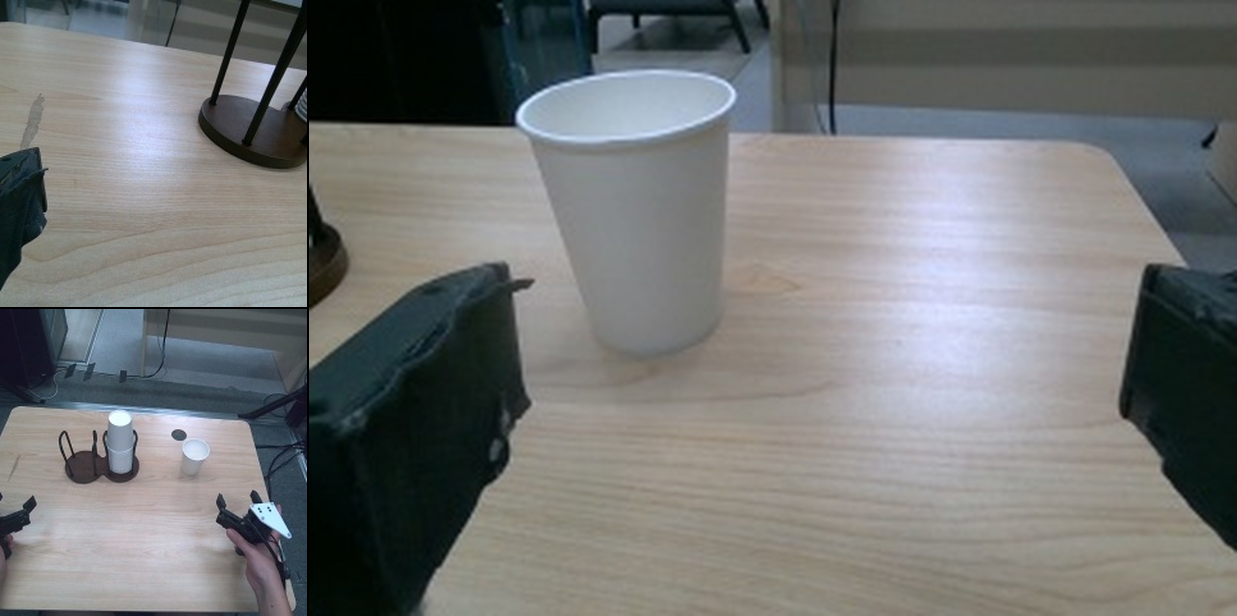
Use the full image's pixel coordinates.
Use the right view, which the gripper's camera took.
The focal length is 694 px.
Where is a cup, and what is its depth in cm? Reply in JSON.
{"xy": [635, 208], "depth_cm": 22.5}
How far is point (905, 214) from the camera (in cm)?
35.9
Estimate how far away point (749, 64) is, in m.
3.121
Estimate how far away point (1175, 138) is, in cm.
227.4
